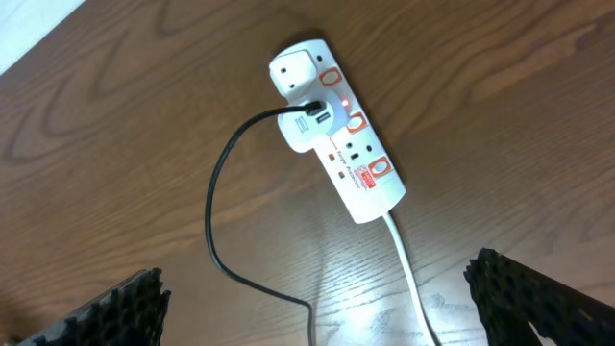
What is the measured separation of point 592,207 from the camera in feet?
1.036

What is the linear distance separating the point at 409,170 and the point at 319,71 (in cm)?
14.8

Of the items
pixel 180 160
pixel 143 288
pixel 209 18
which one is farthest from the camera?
pixel 180 160

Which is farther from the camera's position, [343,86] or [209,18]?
[209,18]

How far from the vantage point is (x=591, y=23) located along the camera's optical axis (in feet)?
0.960

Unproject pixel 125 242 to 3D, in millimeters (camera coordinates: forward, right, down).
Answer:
(455, -263, 104)

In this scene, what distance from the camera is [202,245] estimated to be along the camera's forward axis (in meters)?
0.426

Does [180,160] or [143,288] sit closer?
[143,288]

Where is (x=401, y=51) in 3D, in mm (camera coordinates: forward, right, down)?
(334, 104, -129)

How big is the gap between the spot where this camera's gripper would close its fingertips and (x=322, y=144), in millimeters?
255

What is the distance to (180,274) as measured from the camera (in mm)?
442

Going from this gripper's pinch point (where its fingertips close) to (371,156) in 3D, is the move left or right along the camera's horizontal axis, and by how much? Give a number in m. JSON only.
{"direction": "right", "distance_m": 0.072}

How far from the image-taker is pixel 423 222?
35.6 centimetres

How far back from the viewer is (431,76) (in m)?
0.331

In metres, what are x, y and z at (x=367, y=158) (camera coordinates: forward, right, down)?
(0.334, 0.067, -0.014)

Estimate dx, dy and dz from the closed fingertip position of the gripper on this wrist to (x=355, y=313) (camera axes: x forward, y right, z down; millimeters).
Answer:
(297, 64, 144)

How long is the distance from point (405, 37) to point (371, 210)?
0.189 meters

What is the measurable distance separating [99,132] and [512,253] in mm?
546

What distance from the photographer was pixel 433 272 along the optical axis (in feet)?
1.187

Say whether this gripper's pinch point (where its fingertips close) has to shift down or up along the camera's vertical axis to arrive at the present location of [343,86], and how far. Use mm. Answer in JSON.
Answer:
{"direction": "up", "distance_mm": 126}

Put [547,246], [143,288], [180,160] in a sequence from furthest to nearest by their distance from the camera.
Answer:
1. [180,160]
2. [547,246]
3. [143,288]

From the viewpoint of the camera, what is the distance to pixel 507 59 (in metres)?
0.313

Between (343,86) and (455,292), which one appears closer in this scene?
(343,86)

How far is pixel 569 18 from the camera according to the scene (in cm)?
29.6

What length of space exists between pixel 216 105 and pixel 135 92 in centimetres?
12.1

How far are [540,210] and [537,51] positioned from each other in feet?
0.532

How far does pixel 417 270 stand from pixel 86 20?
1.750 feet
